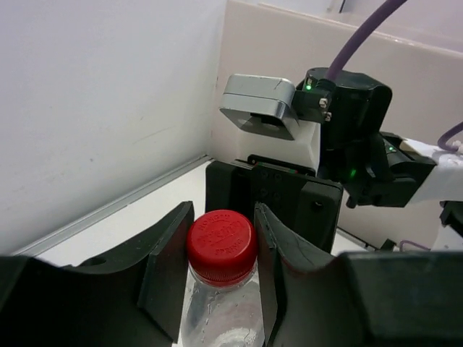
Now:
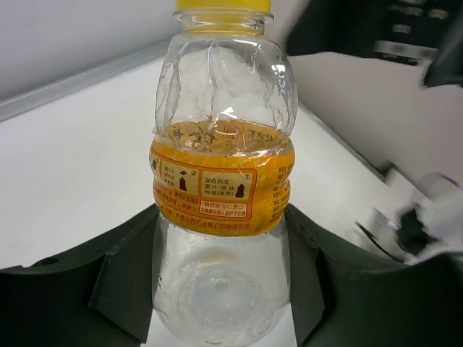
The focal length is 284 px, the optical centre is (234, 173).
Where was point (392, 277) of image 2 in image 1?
on the gripper
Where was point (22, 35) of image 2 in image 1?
[46, 190]
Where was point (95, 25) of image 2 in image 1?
[102, 172]
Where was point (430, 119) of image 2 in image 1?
hidden
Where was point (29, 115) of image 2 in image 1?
[47, 252]
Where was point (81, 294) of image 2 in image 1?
on the gripper
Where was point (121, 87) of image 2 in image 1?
[125, 215]
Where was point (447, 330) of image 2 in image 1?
on the gripper
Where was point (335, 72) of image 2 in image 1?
hidden
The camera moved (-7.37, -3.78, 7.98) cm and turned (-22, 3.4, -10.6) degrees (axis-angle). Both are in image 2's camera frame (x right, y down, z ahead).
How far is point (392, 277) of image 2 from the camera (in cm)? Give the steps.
In image 1: it moves with the camera, so can't triangulate
Depth ≈ 4.3 cm
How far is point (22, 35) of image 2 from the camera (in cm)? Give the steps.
In image 1: (46, 190)
Lens distortion: small
With the camera's turn undone = (46, 190) rotated by (22, -3.4, 10.6) degrees = (15, 34)
Parallax in x = 15 − 22 = -7 px, too small to triangulate
Depth ≈ 51.8 cm
